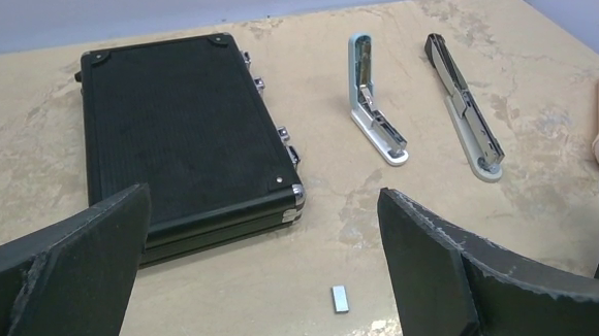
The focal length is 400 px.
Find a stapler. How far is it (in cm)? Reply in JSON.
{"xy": [375, 107], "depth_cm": 53.4}
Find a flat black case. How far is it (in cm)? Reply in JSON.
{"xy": [182, 126], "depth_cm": 44.9}
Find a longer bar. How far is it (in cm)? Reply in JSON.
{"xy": [466, 107], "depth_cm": 56.0}
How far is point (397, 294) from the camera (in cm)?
12.5
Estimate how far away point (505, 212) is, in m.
0.476
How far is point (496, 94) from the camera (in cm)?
62.5
